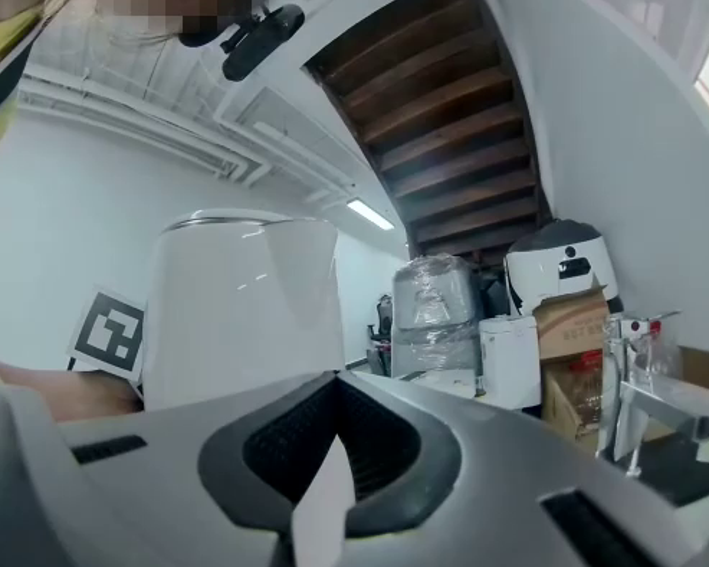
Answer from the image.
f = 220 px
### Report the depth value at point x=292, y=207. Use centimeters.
Around 271.4 cm.

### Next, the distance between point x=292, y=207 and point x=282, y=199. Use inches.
Around 7.2 in.

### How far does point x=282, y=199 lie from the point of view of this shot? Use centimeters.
Around 258.3 cm.

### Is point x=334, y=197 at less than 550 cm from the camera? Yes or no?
Yes.

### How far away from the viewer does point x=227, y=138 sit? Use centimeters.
Around 149.6 cm.

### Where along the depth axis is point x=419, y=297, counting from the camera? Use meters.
Around 1.313 m.

